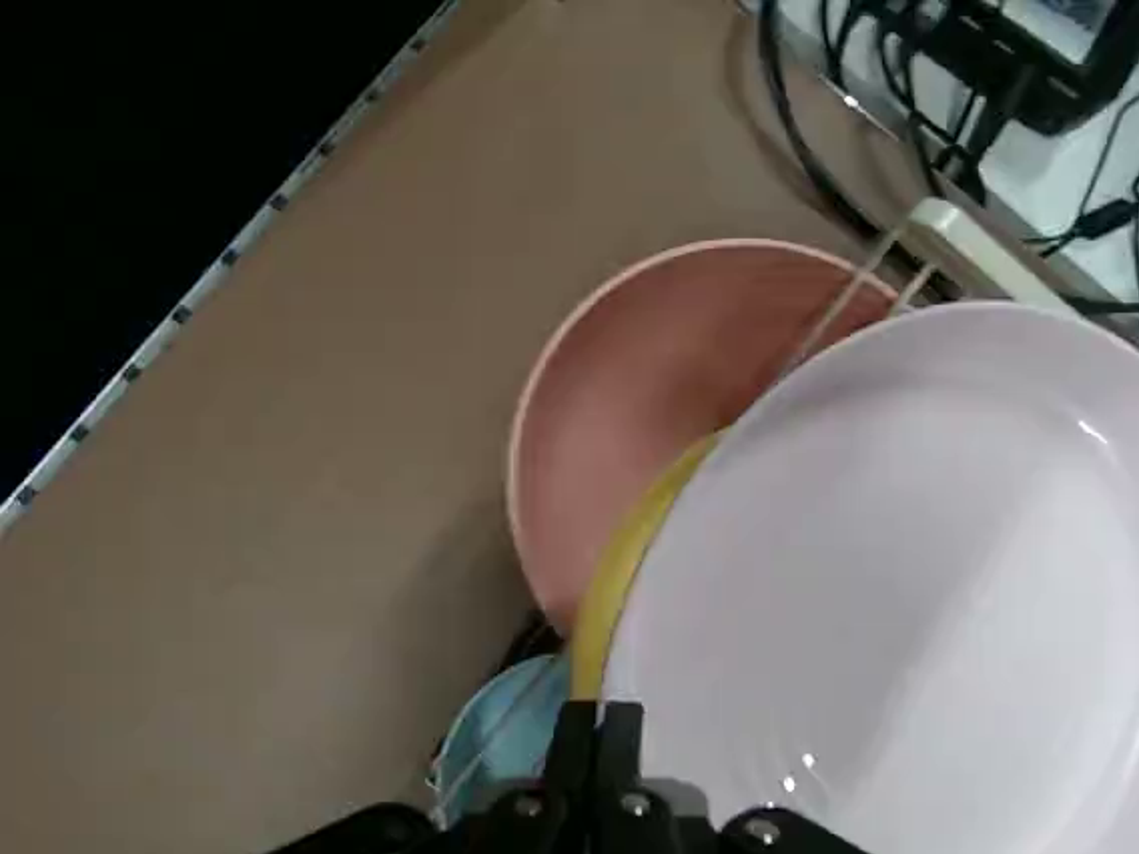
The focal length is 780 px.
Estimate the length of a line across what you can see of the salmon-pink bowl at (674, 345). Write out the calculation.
Physical size ≈ 15.5 cm
Edges: (513, 538), (761, 238)
Size in pixels = √((761 - 513)² + (538 - 238)²) = 389 px
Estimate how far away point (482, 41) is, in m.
0.444
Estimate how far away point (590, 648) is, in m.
0.168
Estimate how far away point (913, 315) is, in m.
0.154
